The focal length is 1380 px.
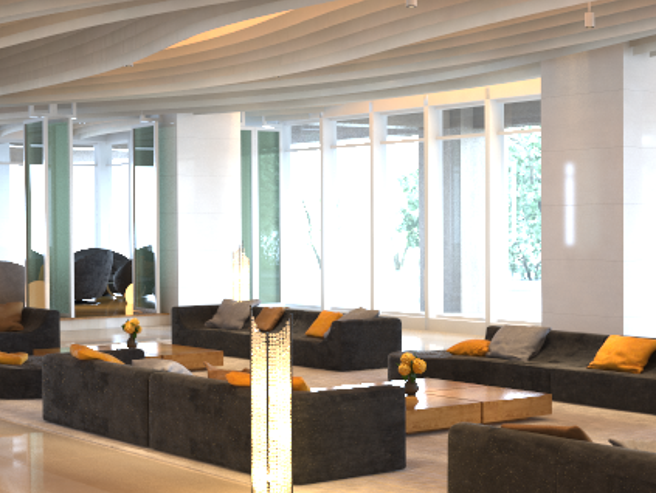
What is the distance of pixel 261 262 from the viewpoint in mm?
24345

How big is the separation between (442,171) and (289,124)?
4165mm

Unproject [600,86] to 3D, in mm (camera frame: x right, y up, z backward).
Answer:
(3033, 1783, -15296)

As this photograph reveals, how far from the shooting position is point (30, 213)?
878 inches

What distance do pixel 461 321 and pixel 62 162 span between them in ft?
22.6

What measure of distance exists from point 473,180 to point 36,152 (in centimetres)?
699

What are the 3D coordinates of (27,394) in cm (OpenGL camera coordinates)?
(-286, -141, -1308)

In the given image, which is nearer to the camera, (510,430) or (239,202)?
(510,430)

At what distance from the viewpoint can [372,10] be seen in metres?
13.5

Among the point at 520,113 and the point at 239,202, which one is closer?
the point at 520,113

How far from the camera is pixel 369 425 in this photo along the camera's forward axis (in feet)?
29.5

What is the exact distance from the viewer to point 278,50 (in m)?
16.2

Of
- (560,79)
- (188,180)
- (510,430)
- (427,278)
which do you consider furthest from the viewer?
(188,180)

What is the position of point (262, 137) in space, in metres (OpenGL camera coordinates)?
(-1.15, 1.93, -24.33)

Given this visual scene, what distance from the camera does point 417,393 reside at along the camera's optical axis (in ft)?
38.5

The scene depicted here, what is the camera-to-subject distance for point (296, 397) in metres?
8.70

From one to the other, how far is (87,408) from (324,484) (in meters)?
2.89

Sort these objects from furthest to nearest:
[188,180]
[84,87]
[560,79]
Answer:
[188,180]
[84,87]
[560,79]

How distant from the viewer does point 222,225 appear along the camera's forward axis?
2327cm

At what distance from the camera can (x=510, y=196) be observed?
66.4 ft

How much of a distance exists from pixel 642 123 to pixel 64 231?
10.4 metres

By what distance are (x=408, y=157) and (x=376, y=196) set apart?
894mm
